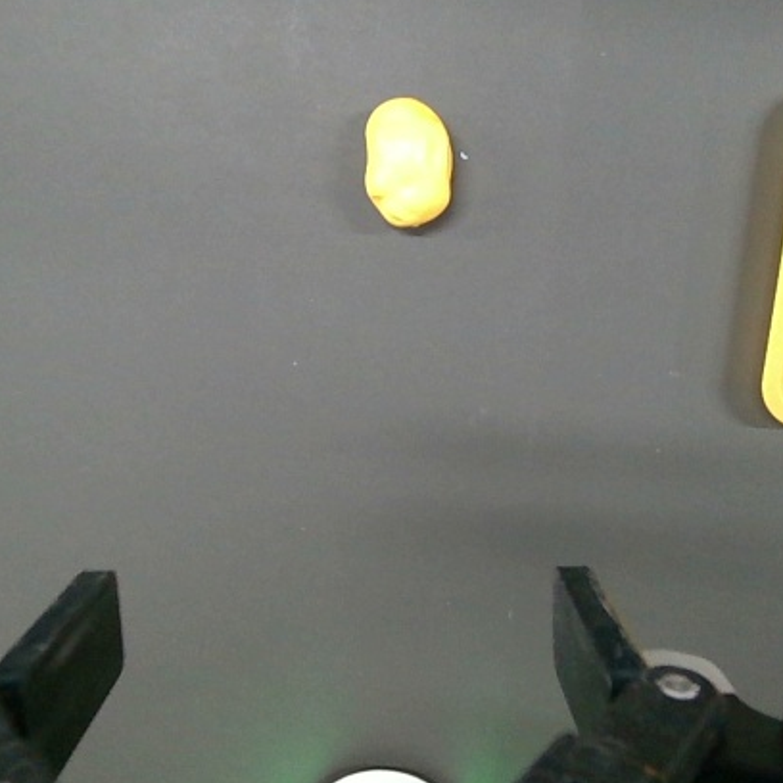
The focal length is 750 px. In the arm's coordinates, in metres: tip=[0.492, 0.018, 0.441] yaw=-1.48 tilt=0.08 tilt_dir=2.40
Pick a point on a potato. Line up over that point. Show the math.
Potato: at (407, 164)
Going straight down, the gripper lands at: (407, 333)
Gap right in the picture ≈ 0.003 m
Gap up in the picture ≈ 0.130 m
Picture right, in the arm's axes = (cos(yaw), sin(yaw)) = (cos(-1.48), sin(-1.48)) = (0.091, -0.996)
Picture up, in the arm's axes = (-sin(yaw), cos(yaw)) = (0.996, 0.091)
Move = gap right × picture right + gap up × picture up = 0.003 × (0.091, -0.996) + 0.130 × (0.996, 0.091) = (0.130, 0.009) m
Goal = tip + move = (0.492, 0.018) + (0.130, 0.009) = (0.622, 0.027) m
Length of the move = √(0.130² + 0.009²) = 0.130 m
Lined up to begin with (within 0.02 m)? 0.130 ≥ 0.02, so no
